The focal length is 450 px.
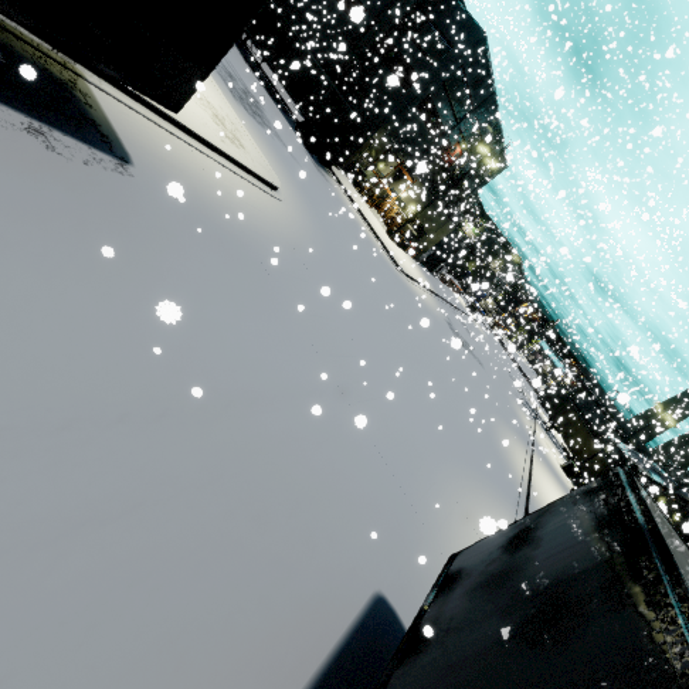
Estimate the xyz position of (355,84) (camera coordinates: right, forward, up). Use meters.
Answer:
(1.07, 39.31, 21.92)

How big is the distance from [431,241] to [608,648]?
143ft

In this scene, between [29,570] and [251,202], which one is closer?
[29,570]

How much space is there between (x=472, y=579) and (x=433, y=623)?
2.53 ft

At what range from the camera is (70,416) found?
495cm

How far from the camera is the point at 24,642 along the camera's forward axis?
11.4ft

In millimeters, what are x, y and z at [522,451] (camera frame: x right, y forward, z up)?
(11489, 28036, -6909)

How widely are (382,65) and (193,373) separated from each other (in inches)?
1558

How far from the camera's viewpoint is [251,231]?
42.4ft

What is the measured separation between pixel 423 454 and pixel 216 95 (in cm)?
1565

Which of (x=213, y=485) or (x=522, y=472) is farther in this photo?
(x=522, y=472)

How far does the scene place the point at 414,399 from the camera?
15656 millimetres

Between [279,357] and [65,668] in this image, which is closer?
[65,668]

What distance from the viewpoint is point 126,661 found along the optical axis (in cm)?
388

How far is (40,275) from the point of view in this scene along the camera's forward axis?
5895mm

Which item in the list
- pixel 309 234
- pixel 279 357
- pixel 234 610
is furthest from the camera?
pixel 309 234

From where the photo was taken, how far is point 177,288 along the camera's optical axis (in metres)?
8.14

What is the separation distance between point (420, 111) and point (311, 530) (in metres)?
40.0

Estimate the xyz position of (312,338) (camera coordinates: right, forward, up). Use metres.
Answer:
(-0.76, 11.64, 0.14)

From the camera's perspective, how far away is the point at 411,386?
16.4 m

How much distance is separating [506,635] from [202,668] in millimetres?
2857

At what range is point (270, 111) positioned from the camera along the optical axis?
29.0m

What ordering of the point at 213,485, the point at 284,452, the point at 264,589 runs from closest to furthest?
the point at 264,589 → the point at 213,485 → the point at 284,452
